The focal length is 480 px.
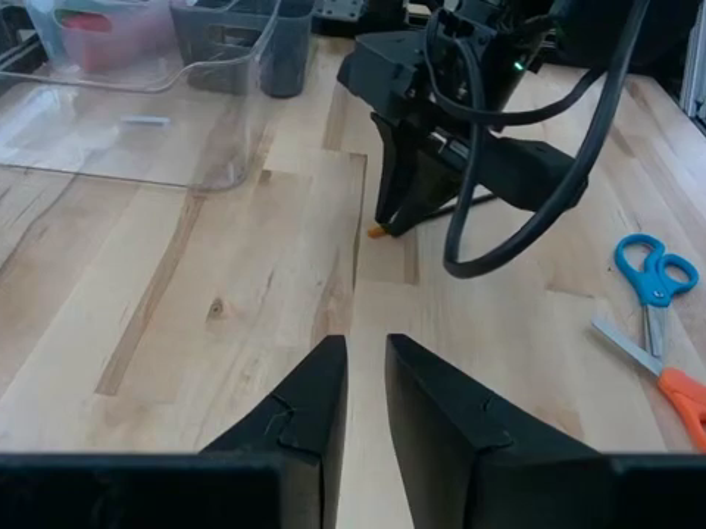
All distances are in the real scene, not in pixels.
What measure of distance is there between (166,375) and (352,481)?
11.3cm

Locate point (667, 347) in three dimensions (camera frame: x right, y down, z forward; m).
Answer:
(0.199, 0.053, 0.313)

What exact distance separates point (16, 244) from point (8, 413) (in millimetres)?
131

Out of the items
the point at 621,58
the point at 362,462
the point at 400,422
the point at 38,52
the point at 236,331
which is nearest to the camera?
the point at 400,422

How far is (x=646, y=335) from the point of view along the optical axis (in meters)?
0.315

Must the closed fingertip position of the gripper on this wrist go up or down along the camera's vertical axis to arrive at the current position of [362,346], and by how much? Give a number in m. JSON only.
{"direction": "down", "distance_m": 0.028}

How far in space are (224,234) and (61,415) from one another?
0.155m

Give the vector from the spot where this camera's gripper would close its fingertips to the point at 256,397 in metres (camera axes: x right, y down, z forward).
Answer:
(-0.055, 0.051, 0.142)

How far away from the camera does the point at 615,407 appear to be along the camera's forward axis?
0.275 meters

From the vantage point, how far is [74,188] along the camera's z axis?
0.354 meters

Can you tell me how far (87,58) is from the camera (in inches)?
18.47

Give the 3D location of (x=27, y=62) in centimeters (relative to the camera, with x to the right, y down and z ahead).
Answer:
(-33.6, -20.9, 46.9)

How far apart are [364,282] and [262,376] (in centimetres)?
9.7

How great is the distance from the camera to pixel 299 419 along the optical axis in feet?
0.215

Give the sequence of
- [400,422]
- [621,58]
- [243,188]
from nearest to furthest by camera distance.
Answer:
[400,422] → [621,58] → [243,188]

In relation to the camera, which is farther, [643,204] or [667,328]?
[643,204]

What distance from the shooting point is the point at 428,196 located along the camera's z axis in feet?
1.063

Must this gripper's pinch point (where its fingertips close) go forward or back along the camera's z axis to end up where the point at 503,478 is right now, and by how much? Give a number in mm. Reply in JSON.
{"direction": "back", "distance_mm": 56}

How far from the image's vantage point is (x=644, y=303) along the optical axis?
33.4 centimetres

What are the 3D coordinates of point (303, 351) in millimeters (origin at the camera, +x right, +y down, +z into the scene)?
(-29, 51, 275)

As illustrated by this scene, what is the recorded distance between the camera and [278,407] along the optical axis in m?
0.069

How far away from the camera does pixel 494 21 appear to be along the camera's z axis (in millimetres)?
267

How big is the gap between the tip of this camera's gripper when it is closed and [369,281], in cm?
21.3

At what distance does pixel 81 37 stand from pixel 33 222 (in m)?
0.235

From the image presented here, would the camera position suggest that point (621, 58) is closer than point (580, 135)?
Yes

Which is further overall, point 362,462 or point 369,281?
point 369,281

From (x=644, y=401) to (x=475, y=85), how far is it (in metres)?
0.202
